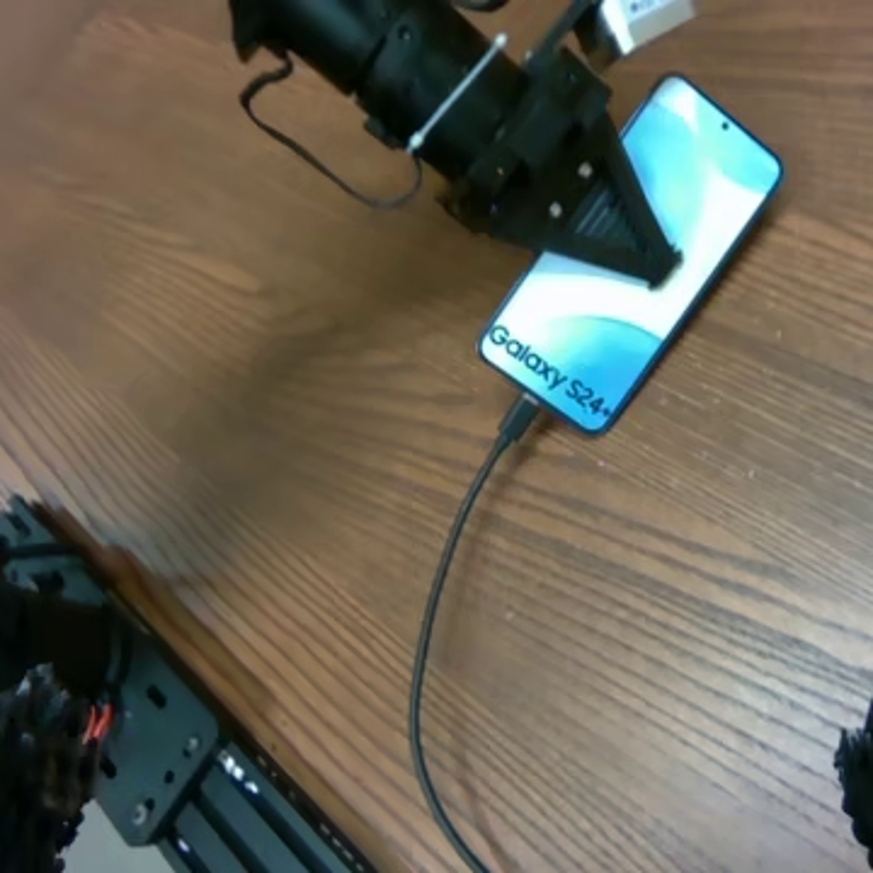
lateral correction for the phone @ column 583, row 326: Right
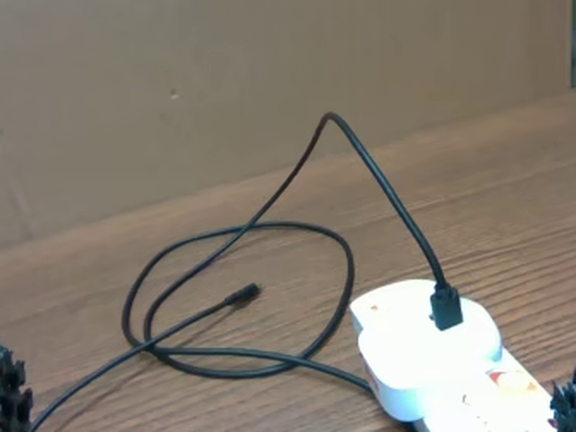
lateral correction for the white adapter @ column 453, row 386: Right
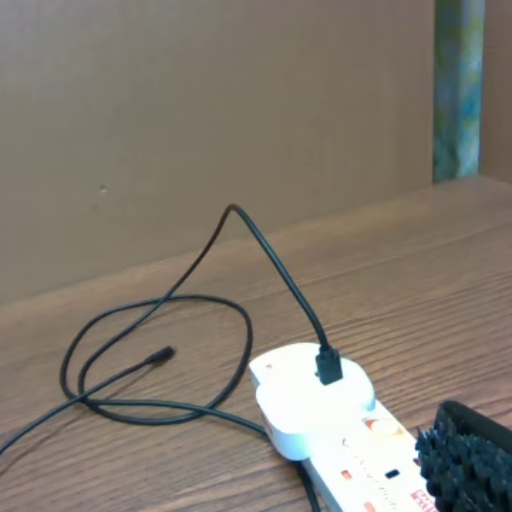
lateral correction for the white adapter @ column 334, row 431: Right
